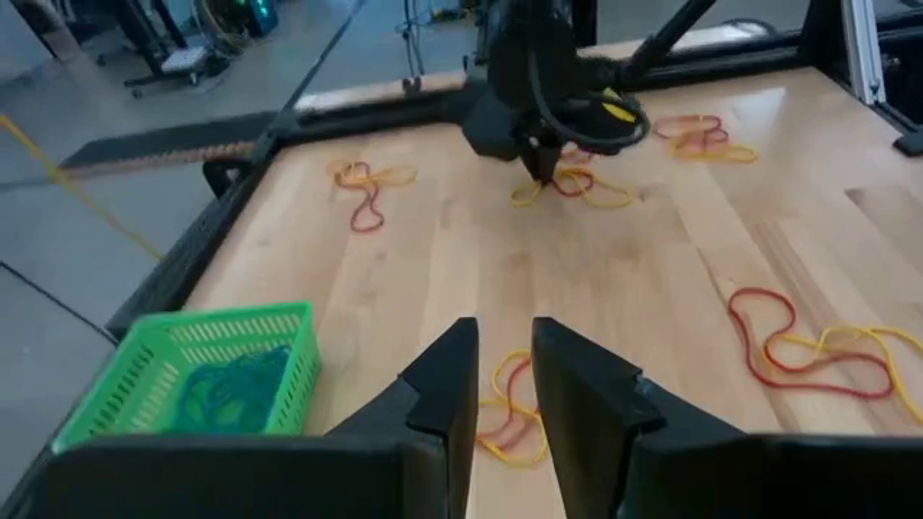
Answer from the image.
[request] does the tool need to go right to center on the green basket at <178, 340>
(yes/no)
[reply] no
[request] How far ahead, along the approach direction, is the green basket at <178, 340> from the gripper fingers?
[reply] Approx. 24.1 cm.
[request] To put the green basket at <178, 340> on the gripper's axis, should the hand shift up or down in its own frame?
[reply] Down.
